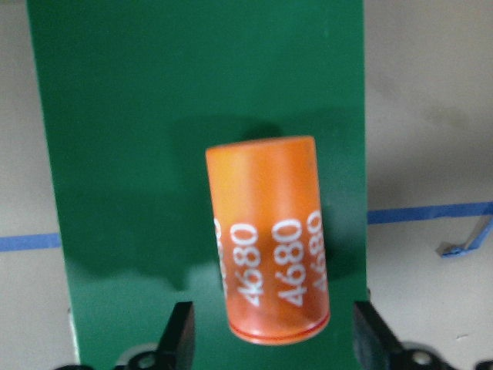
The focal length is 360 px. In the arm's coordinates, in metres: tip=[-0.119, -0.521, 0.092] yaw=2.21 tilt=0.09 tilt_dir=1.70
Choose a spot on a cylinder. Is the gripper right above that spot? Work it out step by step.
Cylinder: at (263, 180)
Where the gripper would land: (276, 314)
Gap right in the image ≈ -0.007 m
Gap up in the image ≈ 0.063 m
Image right, in the arm's axes = (cos(yaw), sin(yaw)) = (cos(2.21), sin(2.21)) = (-0.597, 0.803)
Image up, in the arm's axes = (-sin(yaw), cos(yaw)) = (-0.803, -0.597)
Move = gap right × image right + gap up × image up = -0.007 × (-0.597, 0.803) + 0.063 × (-0.803, -0.597) = (-0.046, -0.043) m
New position = tip + move = (-0.119, -0.521) + (-0.046, -0.043) = (-0.165, -0.564) m
Distance to move = √((-0.046)² + (-0.043)²) = 0.063 m
Lined up (within 0.02 m)? 0.063 ≥ 0.02, so no
